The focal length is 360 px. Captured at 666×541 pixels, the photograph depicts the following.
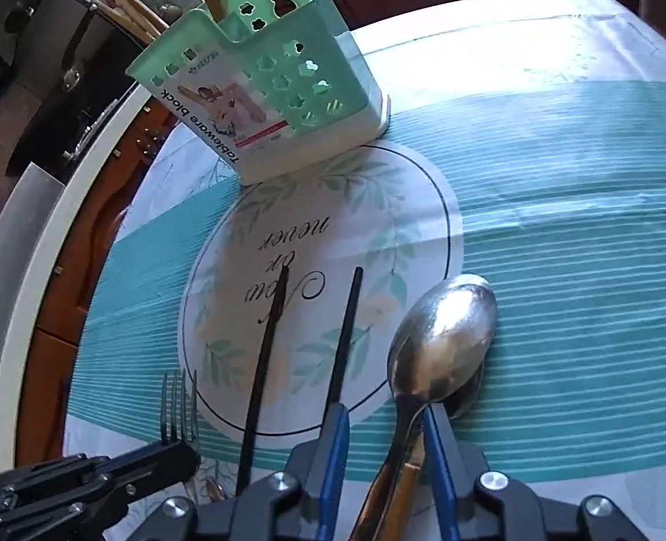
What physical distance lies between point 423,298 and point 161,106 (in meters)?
0.73

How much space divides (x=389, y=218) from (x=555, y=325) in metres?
0.10

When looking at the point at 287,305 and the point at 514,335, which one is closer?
the point at 514,335

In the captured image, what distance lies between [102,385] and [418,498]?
31.0 centimetres

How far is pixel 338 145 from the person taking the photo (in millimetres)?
232

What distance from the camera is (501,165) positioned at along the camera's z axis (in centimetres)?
16.8

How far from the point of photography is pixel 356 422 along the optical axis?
14.2 cm

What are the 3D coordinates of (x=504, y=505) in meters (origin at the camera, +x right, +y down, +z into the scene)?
(0.037, 0.051, 0.059)

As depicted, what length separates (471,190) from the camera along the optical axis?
6.67 inches

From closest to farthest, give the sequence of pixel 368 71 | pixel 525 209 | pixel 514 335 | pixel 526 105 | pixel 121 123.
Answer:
pixel 514 335 < pixel 525 209 < pixel 526 105 < pixel 368 71 < pixel 121 123

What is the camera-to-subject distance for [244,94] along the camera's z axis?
198mm

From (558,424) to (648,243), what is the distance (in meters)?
0.09

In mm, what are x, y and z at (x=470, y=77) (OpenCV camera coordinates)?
(93, -146, 219)

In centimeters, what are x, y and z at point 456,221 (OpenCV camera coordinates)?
(5.9, -2.5, 16.5)

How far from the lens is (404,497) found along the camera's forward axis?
104 millimetres

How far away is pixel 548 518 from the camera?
0.179 feet

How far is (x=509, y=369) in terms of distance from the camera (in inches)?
4.72

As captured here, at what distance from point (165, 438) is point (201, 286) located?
0.12 meters

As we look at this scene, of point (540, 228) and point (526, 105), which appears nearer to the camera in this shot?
point (540, 228)

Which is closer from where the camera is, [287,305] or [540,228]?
[540,228]

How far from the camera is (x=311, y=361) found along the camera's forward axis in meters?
0.17

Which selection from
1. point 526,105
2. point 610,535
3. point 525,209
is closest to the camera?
point 610,535

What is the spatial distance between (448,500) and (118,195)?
25.55 inches
